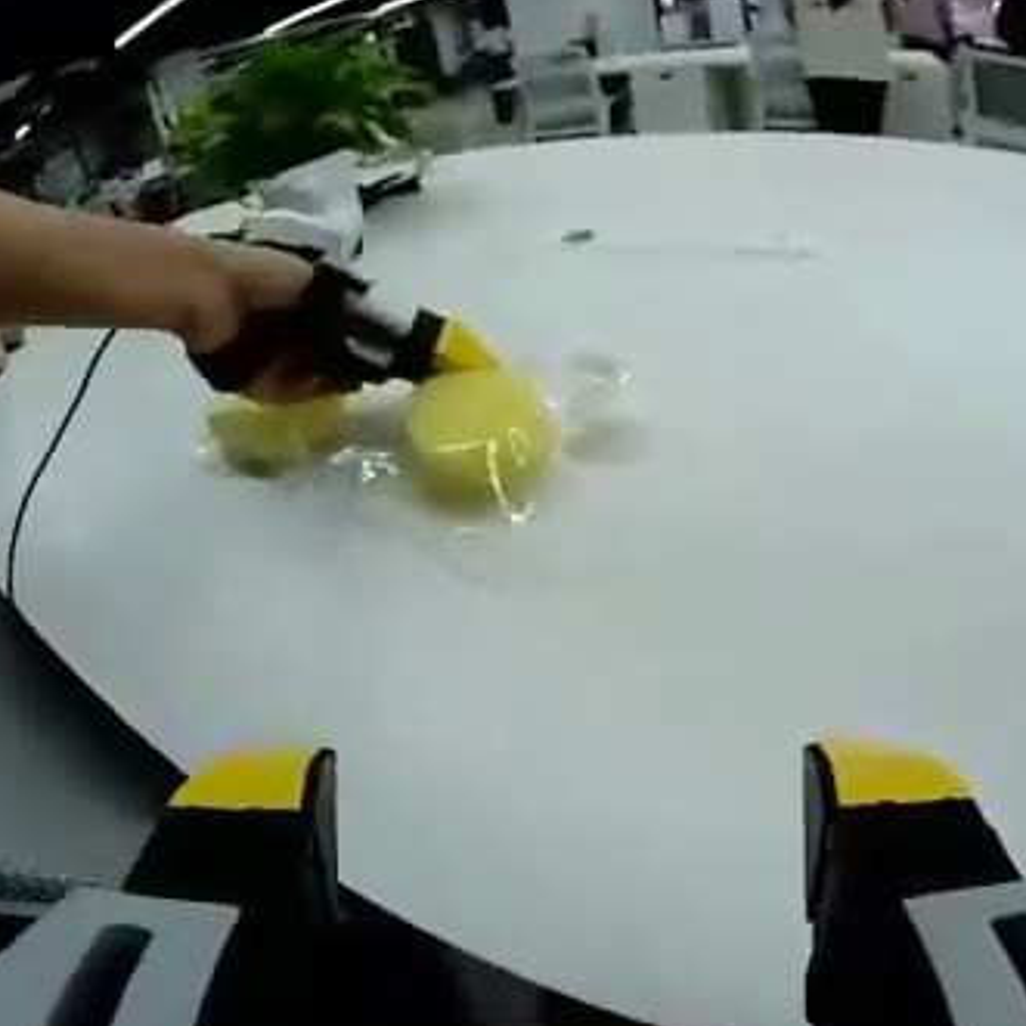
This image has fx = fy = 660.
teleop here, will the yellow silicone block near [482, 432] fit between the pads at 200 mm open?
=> Yes
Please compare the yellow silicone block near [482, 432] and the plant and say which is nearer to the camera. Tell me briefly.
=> The closer one is the yellow silicone block.
